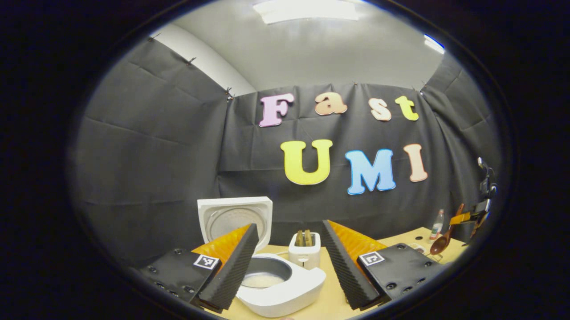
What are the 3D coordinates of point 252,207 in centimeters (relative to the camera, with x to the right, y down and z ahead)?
(-10.8, 17.4, 43.5)

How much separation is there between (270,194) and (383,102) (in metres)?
1.210

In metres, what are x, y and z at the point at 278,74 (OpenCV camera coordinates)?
(-0.145, -2.041, 2.439)

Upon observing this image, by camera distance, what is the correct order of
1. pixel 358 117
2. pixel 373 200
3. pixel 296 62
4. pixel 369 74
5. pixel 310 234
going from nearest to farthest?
pixel 310 234, pixel 373 200, pixel 358 117, pixel 369 74, pixel 296 62

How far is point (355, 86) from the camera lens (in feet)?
3.218

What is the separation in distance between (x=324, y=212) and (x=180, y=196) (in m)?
0.939

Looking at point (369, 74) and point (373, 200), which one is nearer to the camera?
point (373, 200)

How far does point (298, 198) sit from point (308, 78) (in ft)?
8.675

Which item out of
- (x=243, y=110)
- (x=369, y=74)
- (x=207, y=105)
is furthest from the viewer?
(x=369, y=74)

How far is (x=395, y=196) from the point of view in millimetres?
699

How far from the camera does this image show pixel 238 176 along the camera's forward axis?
1.044 meters

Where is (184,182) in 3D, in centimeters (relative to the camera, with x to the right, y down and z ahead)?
(-67.2, 16.7, 76.3)

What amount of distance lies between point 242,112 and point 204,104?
14.74 inches

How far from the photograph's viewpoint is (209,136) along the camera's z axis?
1.046 m

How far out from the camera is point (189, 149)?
832 mm

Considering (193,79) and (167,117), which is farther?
(193,79)

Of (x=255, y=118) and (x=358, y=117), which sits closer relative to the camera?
(x=358, y=117)

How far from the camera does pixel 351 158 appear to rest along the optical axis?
2.806ft

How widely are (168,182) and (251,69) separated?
9.594 feet

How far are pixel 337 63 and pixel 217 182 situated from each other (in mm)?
2649

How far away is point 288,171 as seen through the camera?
94.3 cm

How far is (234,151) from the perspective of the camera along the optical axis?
44.08 inches

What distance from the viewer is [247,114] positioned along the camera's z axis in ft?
3.935
